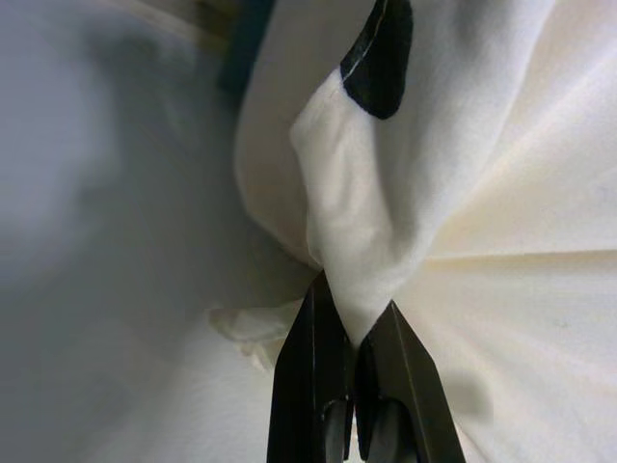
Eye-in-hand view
- Taking depth into account, what's the distance between the surface at <376, 206> and the surface at <492, 297> (mm)? No need to be exact.
- That's roughly 60 millimeters.
- Which is more close to camera, the surface at <376, 206> or the surface at <596, 245>?
- It's the surface at <376, 206>.
- depth of the surface at <336, 137>
Give it in mm. No need to be exact.
- The surface at <336, 137> sits about 71 millimeters away.
- Nearer to camera: the surface at <381, 330>, or the surface at <492, 297>?
- That would be the surface at <381, 330>.
